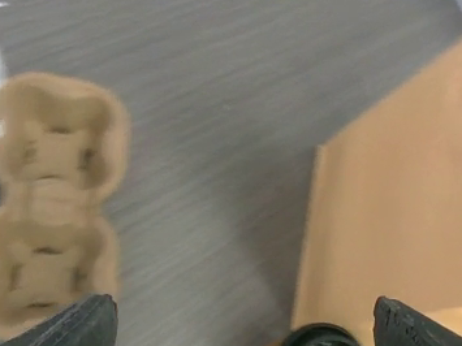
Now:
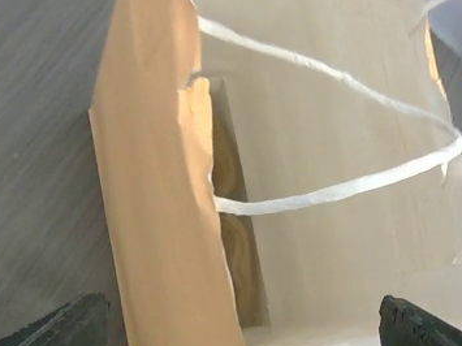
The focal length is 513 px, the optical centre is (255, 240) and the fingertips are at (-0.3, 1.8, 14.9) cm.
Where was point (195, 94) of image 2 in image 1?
out of view
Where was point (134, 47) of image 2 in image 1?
[445, 96]
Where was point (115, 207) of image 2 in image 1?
[330, 212]
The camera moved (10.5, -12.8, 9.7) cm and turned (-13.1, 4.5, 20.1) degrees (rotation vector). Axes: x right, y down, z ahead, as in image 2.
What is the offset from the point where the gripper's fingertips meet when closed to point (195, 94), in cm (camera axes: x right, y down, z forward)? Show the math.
In image 1: out of view, so can't triangulate
Estimated depth ≈ 19.3 cm
Right of the camera = (x − centre x) × depth / focal length = (195 − 255) × 19.3 / 513 = -2.3 cm
Down from the camera = (y − centre y) × depth / focal length = (94 − 240) × 19.3 / 513 = -5.5 cm
From the fingertips = (right, down, depth) − fingertips = (-2.3, -5.5, 19.3) − (-0.3, 1.8, 14.9) = (-2.0, -7.3, 4.4) cm
Between the fingers? no
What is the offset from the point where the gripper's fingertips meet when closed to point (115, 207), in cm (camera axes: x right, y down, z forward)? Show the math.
In image 1: (330, 212)
Lens distortion: small
With the camera's turn undone = (330, 212) rotated by (13.1, -4.5, -20.1) degrees = (257, 75)
Parallax in x = 257 − 115 = 142 px
Pixels from centre = 257 − 255 = 2 px
Depth = (focal length × move right − pixels from centre × move ahead) / parallax = (513 × 10.5 − 2 × 9.7) / 142 = (5386.5 − 19.4) / 142 = 5367.1 / 142 = 37.8 cm
Right of the camera = (x − centre x) × depth / focal length = (115 − 255) × 37.8 / 513 = -10.3 cm
Down from the camera = (y − centre y) × depth / focal length = (207 − 240) × 37.8 / 513 = -2.4 cm
From the fingertips = (right, down, depth) − fingertips = (-10.3, -2.4, 37.8) − (-0.3, 1.8, 14.9) = (-10.0, -4.2, 22.9) cm
Between the fingers? no
